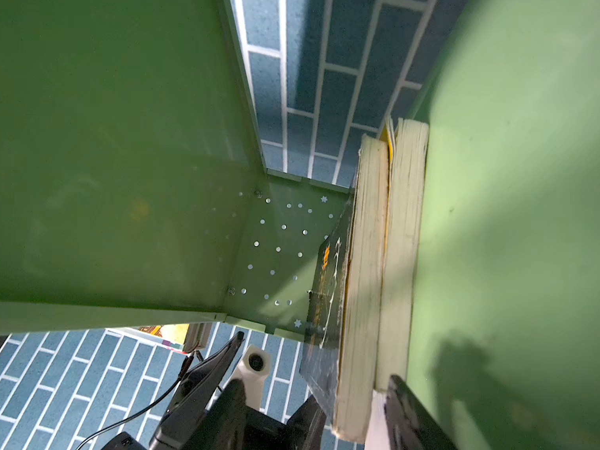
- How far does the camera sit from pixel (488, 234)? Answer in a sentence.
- Looking through the camera, pixel (488, 234) is about 81 mm away.
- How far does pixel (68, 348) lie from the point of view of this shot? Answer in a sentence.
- The distance from the camera to pixel (68, 348) is 626 mm.
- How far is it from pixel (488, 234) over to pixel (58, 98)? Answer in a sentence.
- The estimated distance from pixel (58, 98) to pixel (488, 234) is 142 mm.
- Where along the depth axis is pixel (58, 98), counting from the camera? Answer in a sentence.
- From where the picture was taken, pixel (58, 98) is about 90 mm away.
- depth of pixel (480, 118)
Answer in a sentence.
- In camera coordinates, pixel (480, 118) has a depth of 96 mm.
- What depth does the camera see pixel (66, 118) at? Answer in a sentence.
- The distance between the lens and pixel (66, 118) is 93 mm.
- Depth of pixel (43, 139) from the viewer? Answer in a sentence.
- The distance between the lens and pixel (43, 139) is 87 mm.
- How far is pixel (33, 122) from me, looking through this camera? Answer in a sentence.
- Measured from the camera, pixel (33, 122) is 84 mm away.
